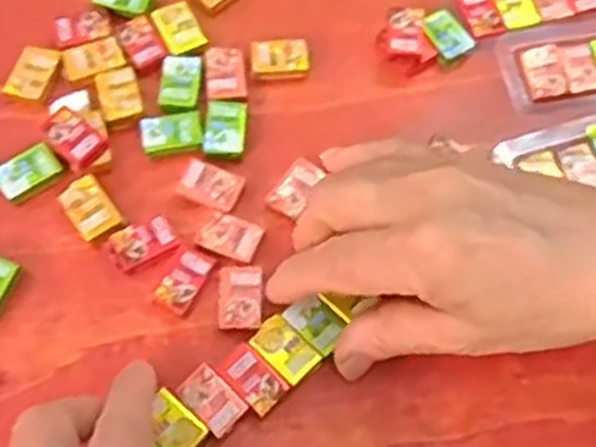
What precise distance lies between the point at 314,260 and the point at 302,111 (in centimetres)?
9.5

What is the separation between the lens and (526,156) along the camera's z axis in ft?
1.143

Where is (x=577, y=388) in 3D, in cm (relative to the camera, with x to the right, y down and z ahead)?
(11.0, 6.5, 31.8)

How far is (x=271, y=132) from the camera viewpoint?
1.172 ft

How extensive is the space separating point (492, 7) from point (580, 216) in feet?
0.474

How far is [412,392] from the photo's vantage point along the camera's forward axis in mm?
320

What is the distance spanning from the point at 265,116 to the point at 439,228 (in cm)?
12.7

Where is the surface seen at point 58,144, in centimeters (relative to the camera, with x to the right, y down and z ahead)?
(-10.0, -3.3, 33.6)

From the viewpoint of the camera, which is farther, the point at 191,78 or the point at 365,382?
the point at 191,78

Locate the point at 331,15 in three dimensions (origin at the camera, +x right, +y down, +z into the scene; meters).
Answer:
(0.016, -0.097, 0.378)

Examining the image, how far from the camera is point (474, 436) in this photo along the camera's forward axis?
312mm

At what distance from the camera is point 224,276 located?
0.325 meters

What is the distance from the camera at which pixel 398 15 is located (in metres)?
0.360

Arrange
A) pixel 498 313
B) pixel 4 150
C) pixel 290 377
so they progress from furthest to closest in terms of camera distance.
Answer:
pixel 4 150, pixel 290 377, pixel 498 313

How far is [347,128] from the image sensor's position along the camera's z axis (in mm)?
361

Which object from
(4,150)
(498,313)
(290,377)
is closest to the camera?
(498,313)

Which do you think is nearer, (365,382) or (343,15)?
(365,382)

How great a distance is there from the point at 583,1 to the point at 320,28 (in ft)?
0.406

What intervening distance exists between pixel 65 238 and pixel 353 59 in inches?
5.96

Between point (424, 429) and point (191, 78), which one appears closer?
point (424, 429)

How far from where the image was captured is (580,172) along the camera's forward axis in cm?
34.4

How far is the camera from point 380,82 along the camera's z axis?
0.369m

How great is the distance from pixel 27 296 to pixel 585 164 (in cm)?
23.9
